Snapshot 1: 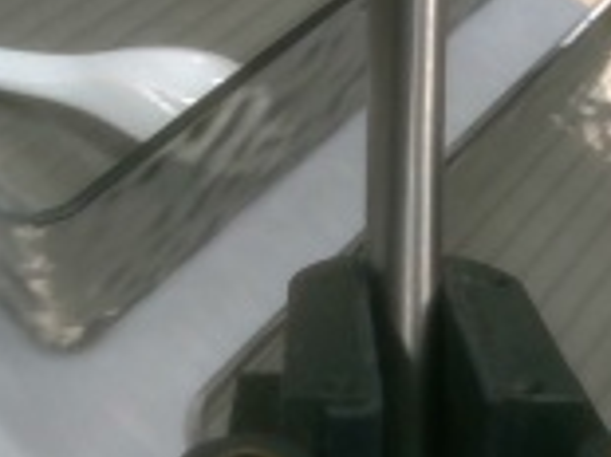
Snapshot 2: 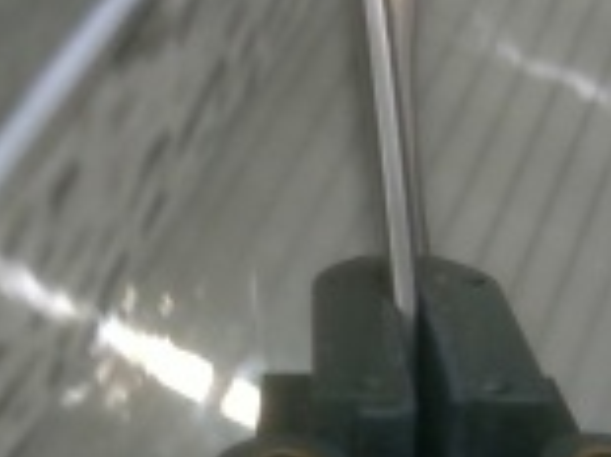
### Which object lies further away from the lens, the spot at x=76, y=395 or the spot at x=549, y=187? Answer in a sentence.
The spot at x=549, y=187 is farther.

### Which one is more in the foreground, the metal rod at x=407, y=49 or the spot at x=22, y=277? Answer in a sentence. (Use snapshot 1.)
The metal rod at x=407, y=49 is nearer the lens.

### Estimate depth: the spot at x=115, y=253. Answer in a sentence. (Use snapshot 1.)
That's 0.202m.

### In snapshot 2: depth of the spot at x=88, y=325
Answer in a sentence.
It's roughly 0.192m from the lens.

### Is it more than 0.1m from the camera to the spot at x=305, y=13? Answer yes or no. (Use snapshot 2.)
Yes.

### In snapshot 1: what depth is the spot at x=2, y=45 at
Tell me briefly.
Somewhere near 0.274m.

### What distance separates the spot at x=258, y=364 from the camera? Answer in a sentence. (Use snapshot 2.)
I'd estimate 0.191m.

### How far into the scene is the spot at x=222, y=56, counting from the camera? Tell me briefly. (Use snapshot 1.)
Close to 0.288m.

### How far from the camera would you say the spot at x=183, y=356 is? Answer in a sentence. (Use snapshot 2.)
The camera is 0.191m from the spot at x=183, y=356.

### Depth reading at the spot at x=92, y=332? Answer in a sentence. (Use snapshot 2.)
I'd say 0.192m.

